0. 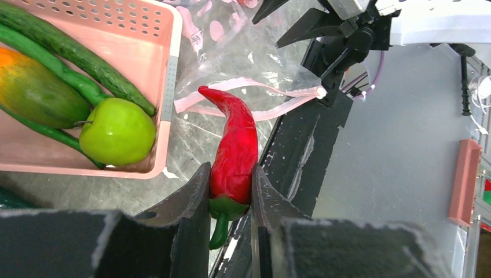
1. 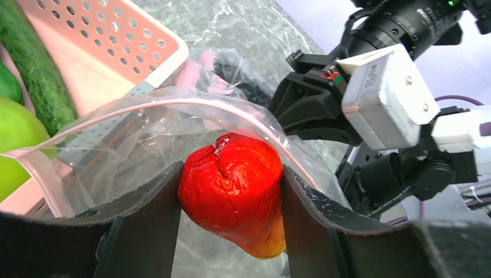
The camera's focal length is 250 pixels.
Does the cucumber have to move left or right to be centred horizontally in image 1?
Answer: right
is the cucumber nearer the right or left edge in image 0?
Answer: left
